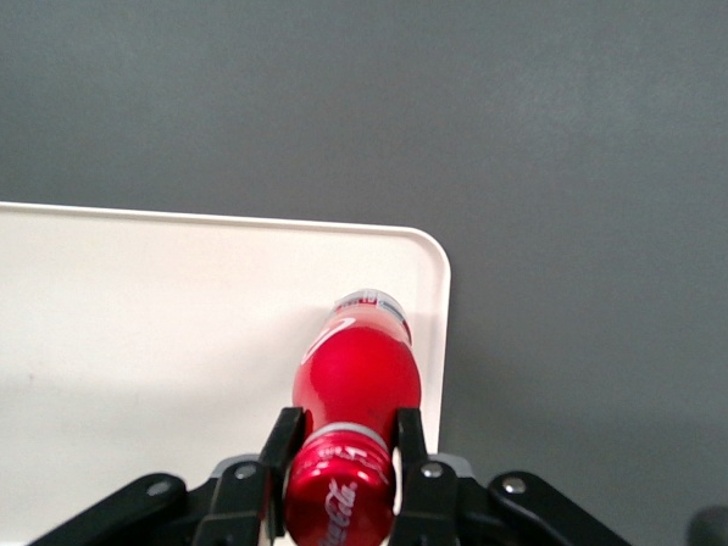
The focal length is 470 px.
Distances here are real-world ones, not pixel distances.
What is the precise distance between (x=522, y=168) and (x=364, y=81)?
133 millimetres

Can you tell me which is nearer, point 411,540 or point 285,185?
point 411,540

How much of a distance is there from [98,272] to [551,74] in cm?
36.4

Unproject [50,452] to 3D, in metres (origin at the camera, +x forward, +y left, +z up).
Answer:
(0.358, 0.238, -0.137)

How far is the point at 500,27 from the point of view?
33.8 centimetres

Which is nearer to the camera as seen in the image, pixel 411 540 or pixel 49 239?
pixel 411 540

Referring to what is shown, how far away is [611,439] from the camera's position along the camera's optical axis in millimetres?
367

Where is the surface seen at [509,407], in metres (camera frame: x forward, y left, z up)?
(0.363, -0.113, -0.105)

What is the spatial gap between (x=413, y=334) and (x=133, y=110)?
262 millimetres

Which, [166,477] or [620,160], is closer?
[166,477]

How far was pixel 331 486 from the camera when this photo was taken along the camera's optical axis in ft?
0.386

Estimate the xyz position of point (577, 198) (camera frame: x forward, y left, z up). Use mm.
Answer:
(350, -161, 57)

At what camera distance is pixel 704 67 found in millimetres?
343

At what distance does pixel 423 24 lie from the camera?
0.337m

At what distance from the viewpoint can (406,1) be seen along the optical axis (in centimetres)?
33.5

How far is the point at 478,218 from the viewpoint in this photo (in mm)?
350

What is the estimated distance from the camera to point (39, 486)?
1.182 ft

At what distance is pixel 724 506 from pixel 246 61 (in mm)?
510

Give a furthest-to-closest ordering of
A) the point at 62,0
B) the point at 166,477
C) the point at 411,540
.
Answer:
the point at 62,0
the point at 166,477
the point at 411,540

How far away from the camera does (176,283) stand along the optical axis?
1.144 feet

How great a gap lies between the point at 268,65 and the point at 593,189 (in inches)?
10.11

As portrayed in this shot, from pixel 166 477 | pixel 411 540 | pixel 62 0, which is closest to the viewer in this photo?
pixel 411 540

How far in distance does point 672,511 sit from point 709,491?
0.110ft
